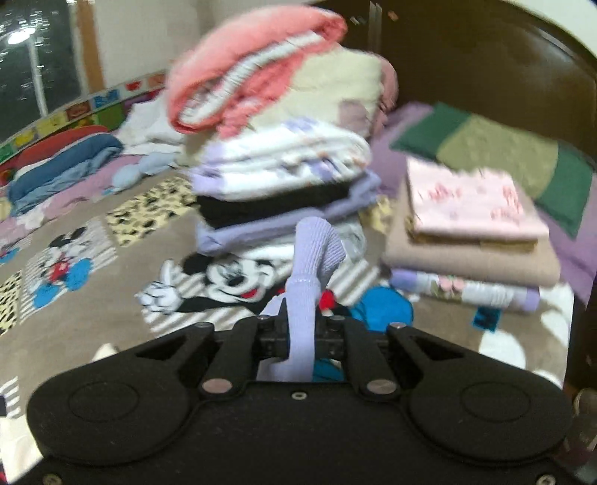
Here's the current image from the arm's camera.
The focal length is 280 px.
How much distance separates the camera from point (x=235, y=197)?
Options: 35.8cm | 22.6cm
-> 35.8cm
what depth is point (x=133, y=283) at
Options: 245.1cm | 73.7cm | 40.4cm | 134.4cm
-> 40.4cm
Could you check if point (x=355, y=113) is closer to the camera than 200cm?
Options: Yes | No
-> Yes
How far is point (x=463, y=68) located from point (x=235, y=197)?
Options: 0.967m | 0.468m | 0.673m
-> 0.673m
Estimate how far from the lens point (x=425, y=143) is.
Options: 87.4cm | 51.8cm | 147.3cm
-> 51.8cm
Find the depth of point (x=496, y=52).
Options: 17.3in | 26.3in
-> 17.3in
